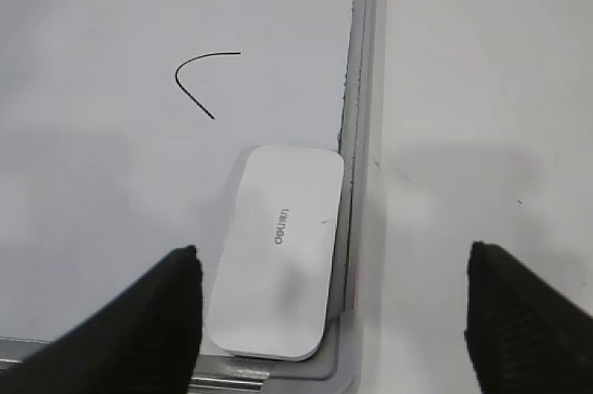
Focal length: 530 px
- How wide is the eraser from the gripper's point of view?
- 6.0 centimetres
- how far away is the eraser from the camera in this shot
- 29.0 centimetres
